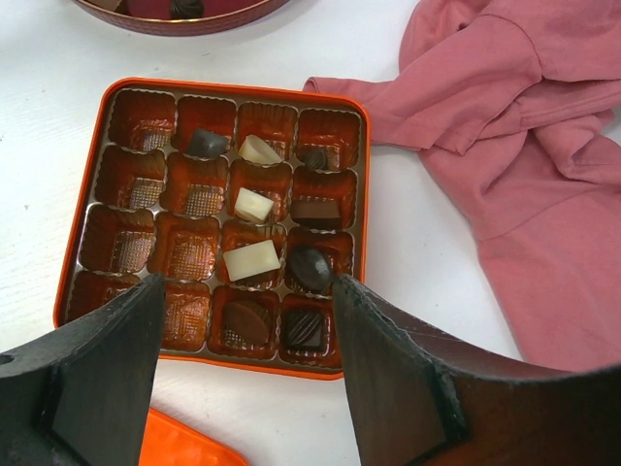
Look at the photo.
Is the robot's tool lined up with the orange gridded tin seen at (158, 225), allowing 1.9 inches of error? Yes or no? No
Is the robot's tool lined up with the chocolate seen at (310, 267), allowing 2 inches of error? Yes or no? No
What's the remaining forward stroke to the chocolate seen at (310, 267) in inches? 3.2 inches
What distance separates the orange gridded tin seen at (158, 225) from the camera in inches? 11.2 inches
